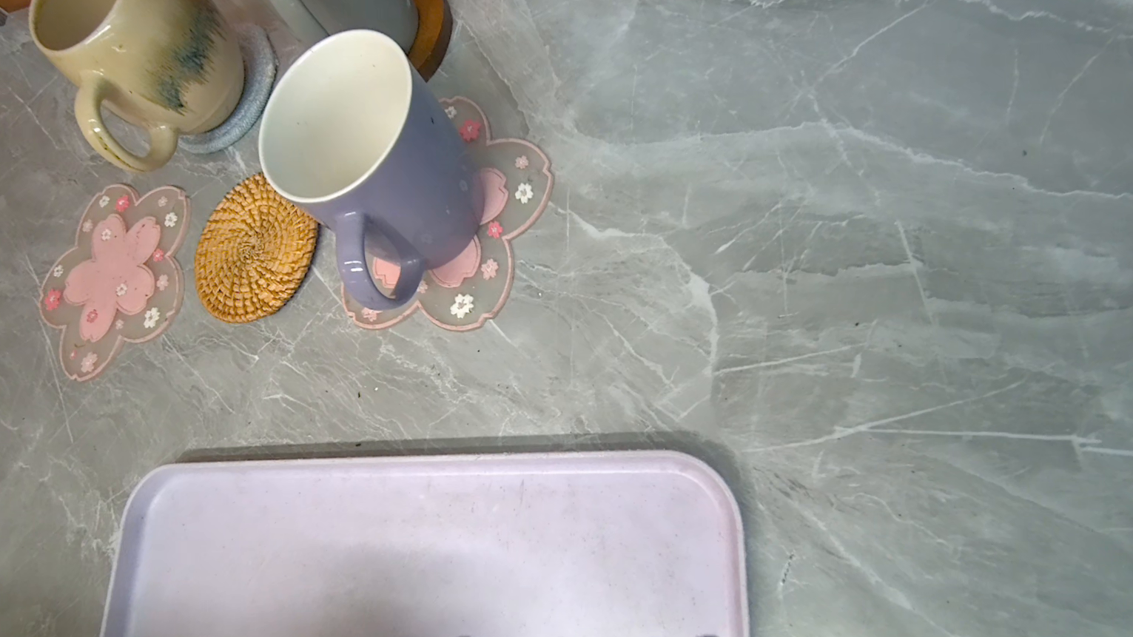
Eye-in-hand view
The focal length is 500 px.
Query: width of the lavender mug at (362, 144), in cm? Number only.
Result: 8.0
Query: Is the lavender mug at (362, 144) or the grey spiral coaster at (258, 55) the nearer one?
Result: lavender mug
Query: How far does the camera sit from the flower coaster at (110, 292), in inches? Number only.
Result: 15.2
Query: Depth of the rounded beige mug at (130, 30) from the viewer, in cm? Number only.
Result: 30.4
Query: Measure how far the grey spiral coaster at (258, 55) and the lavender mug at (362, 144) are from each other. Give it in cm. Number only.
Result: 20.2
